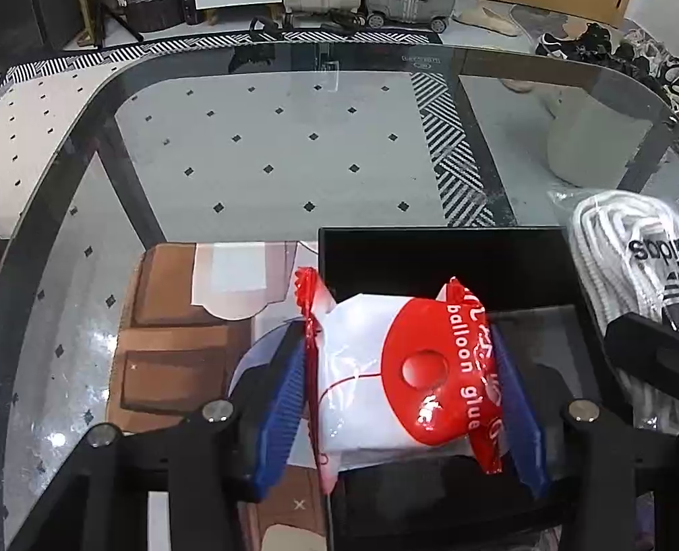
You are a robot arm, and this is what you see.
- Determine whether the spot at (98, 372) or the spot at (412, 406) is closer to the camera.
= spot at (412, 406)
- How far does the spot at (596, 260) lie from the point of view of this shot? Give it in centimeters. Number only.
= 12.1
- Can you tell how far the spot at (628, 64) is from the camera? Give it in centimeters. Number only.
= 72.8
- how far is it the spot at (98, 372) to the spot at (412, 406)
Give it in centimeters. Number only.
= 19.3
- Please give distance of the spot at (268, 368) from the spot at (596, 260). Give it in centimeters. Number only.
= 11.0
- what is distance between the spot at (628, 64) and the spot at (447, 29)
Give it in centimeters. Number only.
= 82.5
